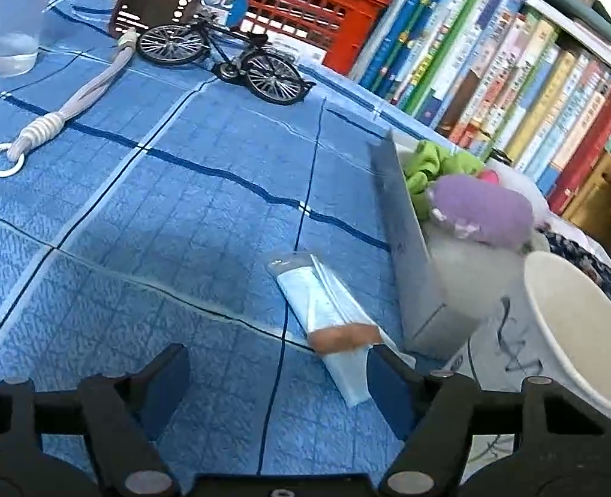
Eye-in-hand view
Query: Estimate, in the real 3D scene, the distance from the packaged face mask seen at column 324, row 314 to point column 180, row 219. Measure in centimeters. A rough figure will do. Spell it out.
Result: Nine centimetres
Query: How long would a straight line from point column 285, row 239 to the blue checked tablecloth seen at column 57, row 203 be in centimeters? A rough figure will do. Spell it out.
Result: Twelve centimetres
Query: depth of the packaged face mask seen at column 324, row 314
Measure in centimeters. A rough figure will do. Spell it out.
Result: Twenty centimetres
Query: Find the distance between the blue checked tablecloth seen at column 57, row 203 and the camera. Measure in centimeters. A rough figure will do. Spell it out.
Result: Nineteen centimetres
Query: Could you estimate how far point column 180, row 219 is from the camera in centimeters? A rough figure will do. Spell it out.
Result: Twenty-two centimetres
Query: How much is the distance from point column 117, row 422 to point column 363, row 442 in centimeters? A rough figure will do. Spell it out.
Result: Twelve centimetres
Query: Report the depth value at point column 363, row 442. Measure in centimeters. A rough figure will do. Spell it out.
Result: Seventeen centimetres
Query: Estimate the true distance between point column 236, row 89 and point column 524, row 65. Measure in centimeters. A rough figure will do. Spell it out.
Result: Thirty-seven centimetres
